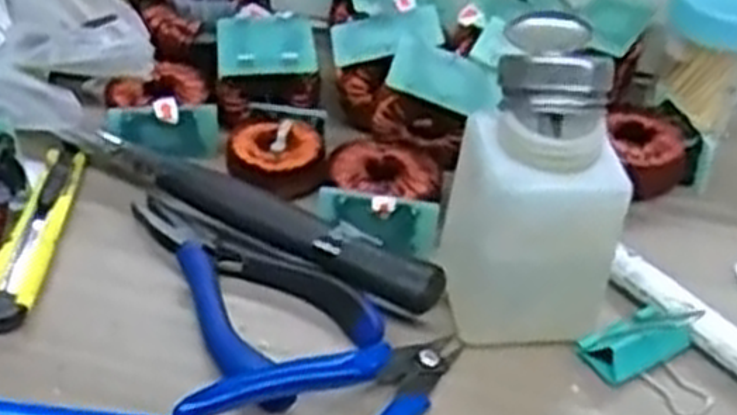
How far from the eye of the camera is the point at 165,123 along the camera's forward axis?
516mm

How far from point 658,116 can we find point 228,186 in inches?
8.15

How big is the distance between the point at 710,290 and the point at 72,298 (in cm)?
27.2

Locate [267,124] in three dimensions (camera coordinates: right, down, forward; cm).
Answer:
(-4.7, -3.9, 52.8)

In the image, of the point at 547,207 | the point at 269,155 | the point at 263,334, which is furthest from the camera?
the point at 269,155

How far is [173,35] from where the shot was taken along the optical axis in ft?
1.80

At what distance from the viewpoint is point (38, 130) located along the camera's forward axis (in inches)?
19.43

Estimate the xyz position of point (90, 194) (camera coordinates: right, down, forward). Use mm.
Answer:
(-128, -6, 507)

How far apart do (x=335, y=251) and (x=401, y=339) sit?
4.7cm

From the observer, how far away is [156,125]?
517mm

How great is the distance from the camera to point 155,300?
1.511 ft

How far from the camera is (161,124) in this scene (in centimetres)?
51.6

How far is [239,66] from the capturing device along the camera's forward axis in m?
0.52

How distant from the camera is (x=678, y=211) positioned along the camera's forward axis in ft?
1.75

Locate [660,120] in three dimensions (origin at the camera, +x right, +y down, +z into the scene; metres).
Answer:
(0.136, -0.040, 0.543)

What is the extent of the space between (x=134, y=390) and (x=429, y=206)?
0.15m

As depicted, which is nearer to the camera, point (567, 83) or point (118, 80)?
point (567, 83)

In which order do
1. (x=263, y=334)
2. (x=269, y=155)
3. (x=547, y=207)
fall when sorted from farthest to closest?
(x=269, y=155), (x=263, y=334), (x=547, y=207)

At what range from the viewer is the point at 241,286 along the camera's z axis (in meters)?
0.47

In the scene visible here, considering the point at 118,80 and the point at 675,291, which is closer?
the point at 675,291

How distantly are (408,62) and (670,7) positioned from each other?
0.13 metres

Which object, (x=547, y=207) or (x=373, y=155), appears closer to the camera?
(x=547, y=207)

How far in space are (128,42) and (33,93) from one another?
0.06 metres
